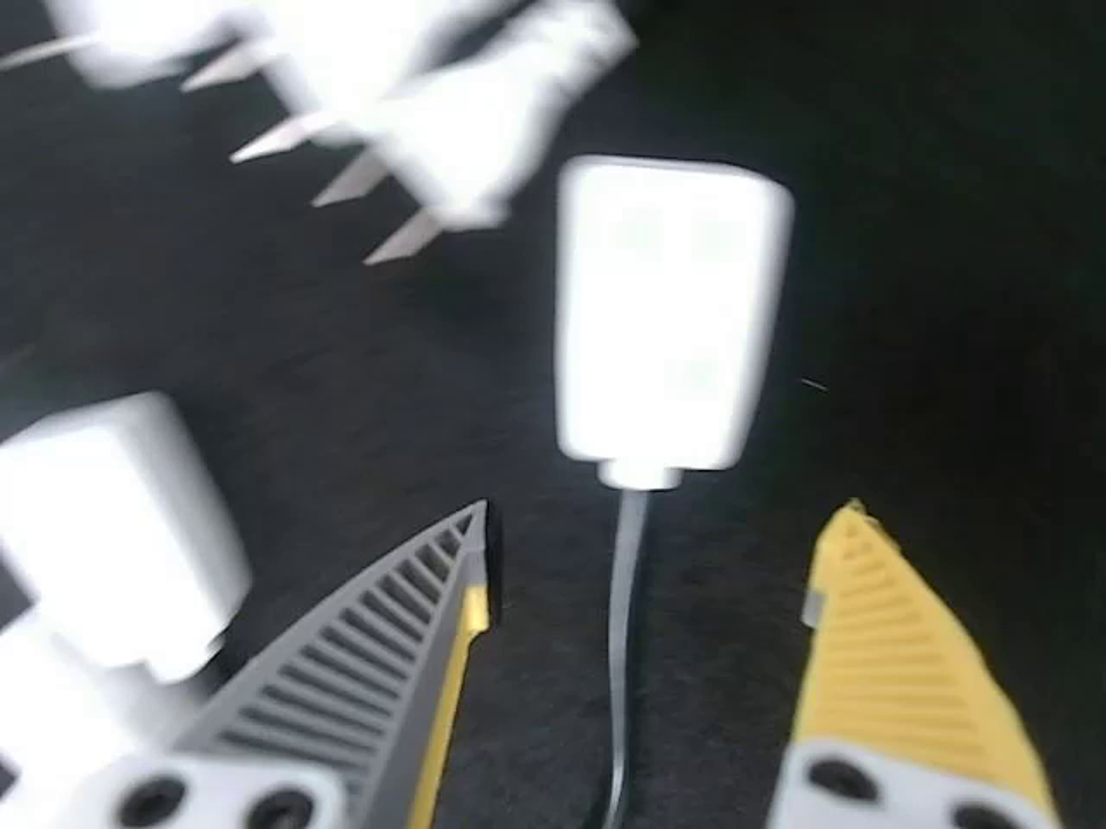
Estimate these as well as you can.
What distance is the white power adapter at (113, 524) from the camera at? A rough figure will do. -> About 144 millimetres.
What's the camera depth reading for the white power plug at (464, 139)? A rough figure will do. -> About 129 millimetres.
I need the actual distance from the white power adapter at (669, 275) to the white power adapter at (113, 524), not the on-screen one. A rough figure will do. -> About 109 millimetres.
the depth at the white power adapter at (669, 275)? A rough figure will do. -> About 116 millimetres.
